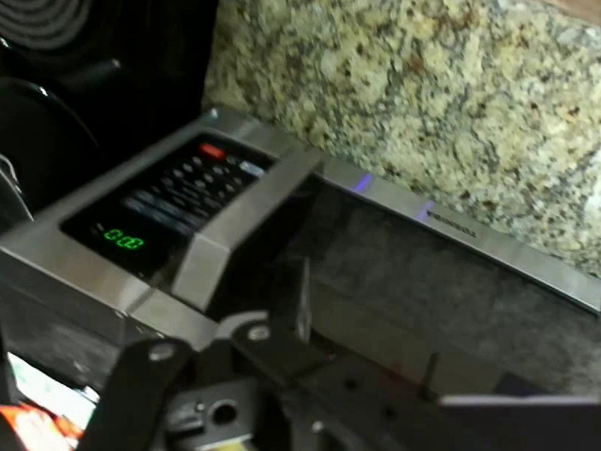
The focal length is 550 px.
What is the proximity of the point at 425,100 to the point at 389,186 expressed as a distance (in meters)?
0.091

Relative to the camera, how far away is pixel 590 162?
0.450 meters

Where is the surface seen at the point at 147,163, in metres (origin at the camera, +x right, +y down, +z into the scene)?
(-0.119, -0.049, 0.446)

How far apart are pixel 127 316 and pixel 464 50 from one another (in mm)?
332

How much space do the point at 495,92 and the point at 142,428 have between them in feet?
1.439

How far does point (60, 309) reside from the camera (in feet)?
1.228

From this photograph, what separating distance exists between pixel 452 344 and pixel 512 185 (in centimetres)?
22.0

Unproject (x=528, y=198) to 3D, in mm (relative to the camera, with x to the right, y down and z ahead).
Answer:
(212, -25, 490)

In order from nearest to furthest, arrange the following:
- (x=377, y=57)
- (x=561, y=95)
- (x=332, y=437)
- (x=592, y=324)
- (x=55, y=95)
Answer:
(x=332, y=437) < (x=561, y=95) < (x=377, y=57) < (x=592, y=324) < (x=55, y=95)

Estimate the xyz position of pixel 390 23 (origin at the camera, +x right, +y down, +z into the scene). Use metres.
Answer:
(0.077, -0.174, 0.466)

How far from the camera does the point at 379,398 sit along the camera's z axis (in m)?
0.088

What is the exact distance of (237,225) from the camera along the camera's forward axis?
402 millimetres

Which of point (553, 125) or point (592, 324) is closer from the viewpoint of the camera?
point (553, 125)

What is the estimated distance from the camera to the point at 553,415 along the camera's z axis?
9.0 centimetres

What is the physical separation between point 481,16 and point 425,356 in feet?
1.230

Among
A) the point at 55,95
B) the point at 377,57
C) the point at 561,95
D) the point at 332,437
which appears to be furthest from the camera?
the point at 55,95

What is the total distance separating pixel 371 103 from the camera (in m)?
0.509

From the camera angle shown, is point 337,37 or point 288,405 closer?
point 288,405

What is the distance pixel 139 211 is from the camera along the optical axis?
0.406m

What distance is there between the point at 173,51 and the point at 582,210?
1.334 ft

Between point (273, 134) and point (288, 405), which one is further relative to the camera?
point (273, 134)

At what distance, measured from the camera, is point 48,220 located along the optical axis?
380mm

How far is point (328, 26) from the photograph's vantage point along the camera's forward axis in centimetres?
49.0
